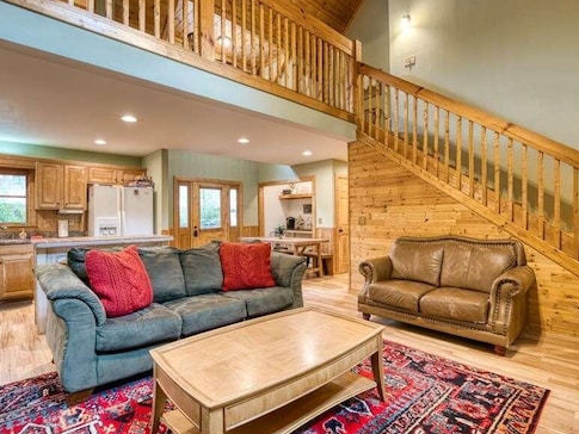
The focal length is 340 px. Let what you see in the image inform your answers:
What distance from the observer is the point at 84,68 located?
2445 mm

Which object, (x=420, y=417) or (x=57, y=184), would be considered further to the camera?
(x=57, y=184)

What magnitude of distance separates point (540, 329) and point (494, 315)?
917 mm

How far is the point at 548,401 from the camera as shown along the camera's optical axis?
211cm

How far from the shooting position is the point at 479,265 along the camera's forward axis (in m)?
3.33

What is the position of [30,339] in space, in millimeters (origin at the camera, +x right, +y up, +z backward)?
(-2508, -1185, -3254)

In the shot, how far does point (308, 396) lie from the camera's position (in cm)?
194

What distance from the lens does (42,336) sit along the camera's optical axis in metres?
3.33

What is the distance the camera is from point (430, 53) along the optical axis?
206 inches

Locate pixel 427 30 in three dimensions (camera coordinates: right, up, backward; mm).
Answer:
(2178, 2938, -5270)

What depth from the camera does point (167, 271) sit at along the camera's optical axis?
3071mm

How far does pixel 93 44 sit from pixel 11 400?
244cm

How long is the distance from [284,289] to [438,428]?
1817 millimetres

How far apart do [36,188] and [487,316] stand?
20.5ft

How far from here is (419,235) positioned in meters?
4.12

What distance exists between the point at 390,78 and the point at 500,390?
3.75 meters

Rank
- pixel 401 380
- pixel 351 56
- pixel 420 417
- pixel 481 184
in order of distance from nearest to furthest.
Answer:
pixel 420 417 → pixel 401 380 → pixel 481 184 → pixel 351 56

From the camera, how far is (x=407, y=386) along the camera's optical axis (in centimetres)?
228

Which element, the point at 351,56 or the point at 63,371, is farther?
the point at 351,56

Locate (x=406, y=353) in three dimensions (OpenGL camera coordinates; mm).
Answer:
(978, -1142, -2826)

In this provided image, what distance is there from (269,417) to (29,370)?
2078 millimetres

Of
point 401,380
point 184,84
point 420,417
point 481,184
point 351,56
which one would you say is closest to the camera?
point 420,417

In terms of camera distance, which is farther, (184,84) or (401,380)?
(184,84)
